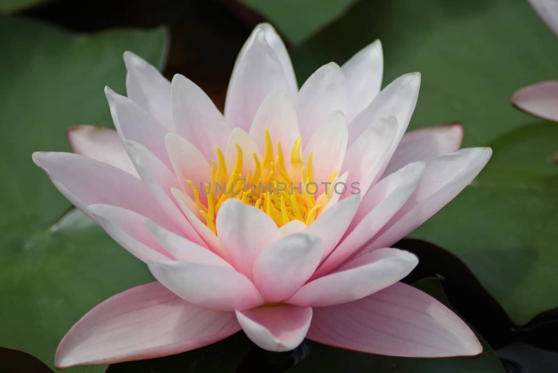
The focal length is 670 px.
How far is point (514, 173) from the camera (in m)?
0.218
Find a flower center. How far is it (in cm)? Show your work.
Pixel: (266, 186)
Edge pixels: (188, 184), (330, 185)
Size in the image = sqrt((330 - 188)^2 + (185 - 184)^2) = 142 px
True size: about 3.9 cm
Distance from the camera = focal length * true size / size in the image = 670 * 3.9 / 142 = 18.4 cm
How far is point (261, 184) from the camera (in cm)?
18.9
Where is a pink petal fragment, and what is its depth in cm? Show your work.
Pixel: (141, 329)
Edge pixels: (61, 342), (233, 314)
Size in the image = sqrt((233 - 61)^2 + (342 - 314)^2) = 174 px
True size: about 4.3 cm
Distance from the camera = focal length * true size / size in the image = 670 * 4.3 / 174 = 16.6 cm
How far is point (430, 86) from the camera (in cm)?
24.4
